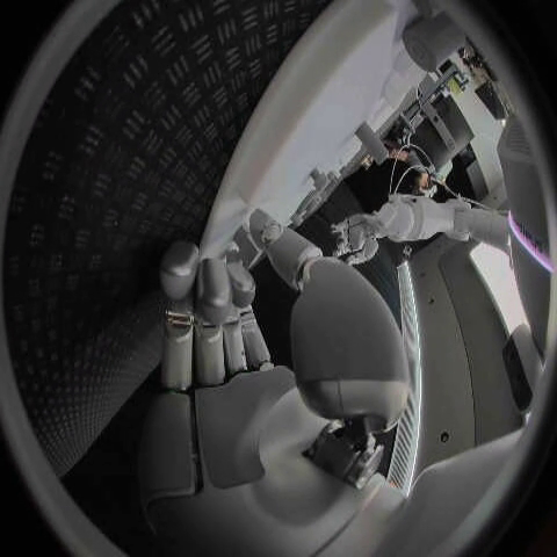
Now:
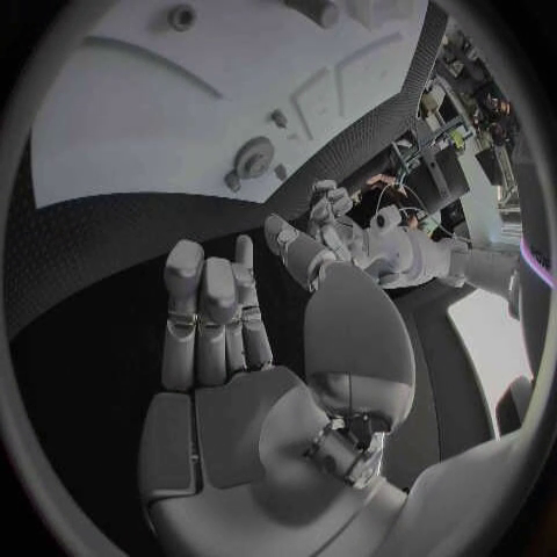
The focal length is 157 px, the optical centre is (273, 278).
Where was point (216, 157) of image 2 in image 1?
[287, 217]
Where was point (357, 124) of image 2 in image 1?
hidden
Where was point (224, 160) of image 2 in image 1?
[291, 215]
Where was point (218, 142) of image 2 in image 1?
[291, 210]
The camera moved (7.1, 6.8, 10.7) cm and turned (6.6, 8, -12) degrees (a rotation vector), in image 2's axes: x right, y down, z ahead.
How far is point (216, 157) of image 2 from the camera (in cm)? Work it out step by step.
Match in image 1: (287, 217)
Lens distortion: too large to triangulate
Depth by eye ≈ 16.2 cm
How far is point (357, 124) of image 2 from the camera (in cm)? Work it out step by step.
Match in image 1: hidden, so can't triangulate
Depth by eye ≈ 24.9 cm
